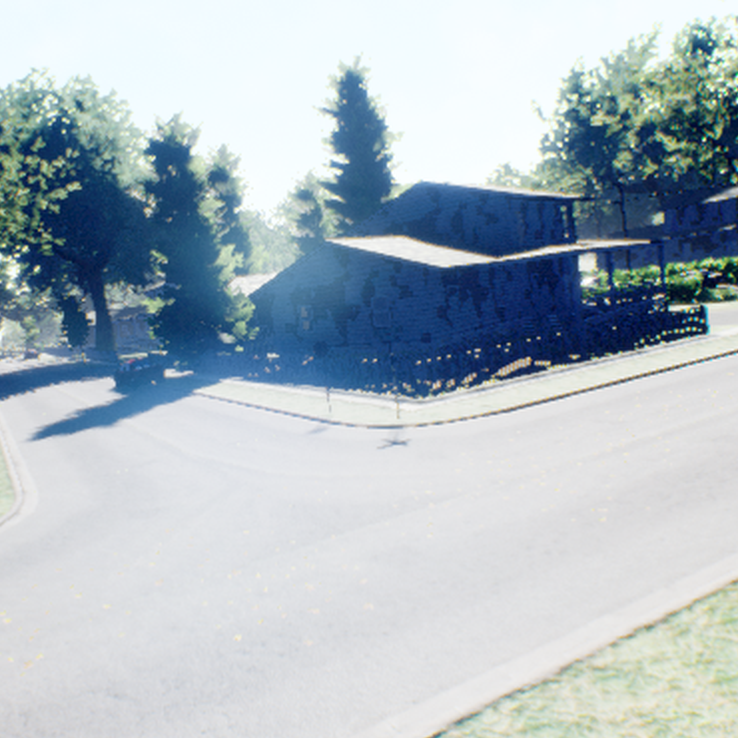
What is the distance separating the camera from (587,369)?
77.2 feet

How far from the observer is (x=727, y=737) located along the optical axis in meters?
5.50

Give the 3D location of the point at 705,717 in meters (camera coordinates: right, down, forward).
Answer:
(2.57, 2.72, 5.72)

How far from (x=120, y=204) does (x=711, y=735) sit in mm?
65178

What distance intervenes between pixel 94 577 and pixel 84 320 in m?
58.6

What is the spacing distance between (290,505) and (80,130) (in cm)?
6251

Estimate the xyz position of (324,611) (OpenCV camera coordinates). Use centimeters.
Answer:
(-61, 294, 797)

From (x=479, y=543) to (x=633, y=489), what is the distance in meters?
3.24

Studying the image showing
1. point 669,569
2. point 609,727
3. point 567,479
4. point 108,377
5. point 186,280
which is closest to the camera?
point 609,727

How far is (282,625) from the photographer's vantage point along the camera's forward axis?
25.2 ft

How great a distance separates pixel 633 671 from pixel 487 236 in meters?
34.9

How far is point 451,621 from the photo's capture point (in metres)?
7.60

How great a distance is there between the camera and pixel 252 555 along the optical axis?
981 centimetres

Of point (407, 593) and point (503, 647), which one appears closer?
point (503, 647)

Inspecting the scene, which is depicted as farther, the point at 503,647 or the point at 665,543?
the point at 665,543

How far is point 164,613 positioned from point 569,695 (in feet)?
15.9

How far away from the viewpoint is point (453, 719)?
227 inches

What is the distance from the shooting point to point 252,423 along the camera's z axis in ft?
68.0

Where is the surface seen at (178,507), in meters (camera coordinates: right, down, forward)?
(-3.86, 2.76, 12.45)

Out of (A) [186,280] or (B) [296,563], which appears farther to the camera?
(A) [186,280]

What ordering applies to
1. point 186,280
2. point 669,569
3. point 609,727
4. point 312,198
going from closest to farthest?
point 609,727 → point 669,569 → point 186,280 → point 312,198

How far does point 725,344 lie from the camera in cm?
2596

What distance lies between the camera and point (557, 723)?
5697mm
